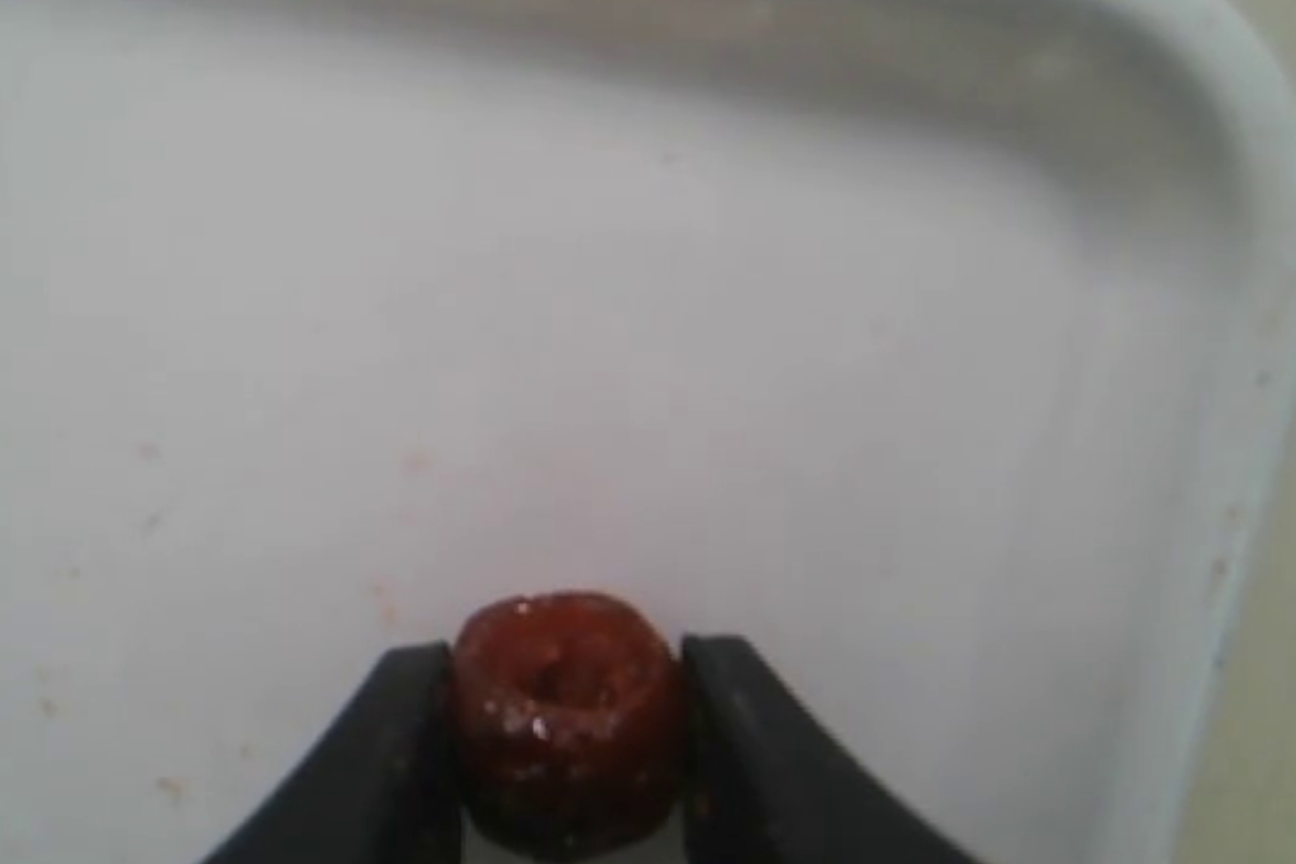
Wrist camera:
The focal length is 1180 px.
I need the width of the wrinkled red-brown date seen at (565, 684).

21 millimetres

